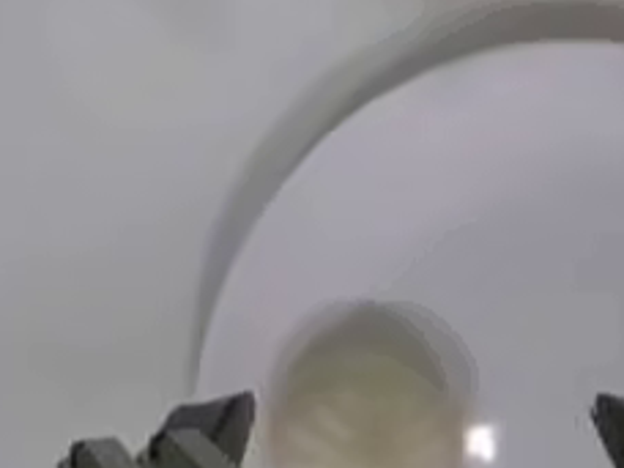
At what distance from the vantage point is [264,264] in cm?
36.2

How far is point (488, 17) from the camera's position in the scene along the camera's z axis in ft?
1.255

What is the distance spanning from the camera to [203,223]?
38.7 centimetres

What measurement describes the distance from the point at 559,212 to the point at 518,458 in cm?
10.7

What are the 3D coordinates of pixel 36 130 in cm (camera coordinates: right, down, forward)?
(-11.6, -4.5, 38.9)

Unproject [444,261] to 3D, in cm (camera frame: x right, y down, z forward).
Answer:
(5.7, 1.1, 37.8)

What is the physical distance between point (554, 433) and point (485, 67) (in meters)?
0.159

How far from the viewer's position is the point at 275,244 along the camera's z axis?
36.2 cm

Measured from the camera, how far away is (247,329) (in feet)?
1.202

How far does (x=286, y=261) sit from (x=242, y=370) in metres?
0.048

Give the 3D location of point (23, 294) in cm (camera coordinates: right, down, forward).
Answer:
(-12.1, 2.5, 39.0)

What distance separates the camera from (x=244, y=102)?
386 mm

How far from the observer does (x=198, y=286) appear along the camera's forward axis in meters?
0.388

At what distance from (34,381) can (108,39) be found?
148 mm

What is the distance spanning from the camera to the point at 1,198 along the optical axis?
1.280 feet

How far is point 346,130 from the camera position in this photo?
0.357m

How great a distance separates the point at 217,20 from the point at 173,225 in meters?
0.090

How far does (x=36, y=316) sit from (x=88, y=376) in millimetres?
34
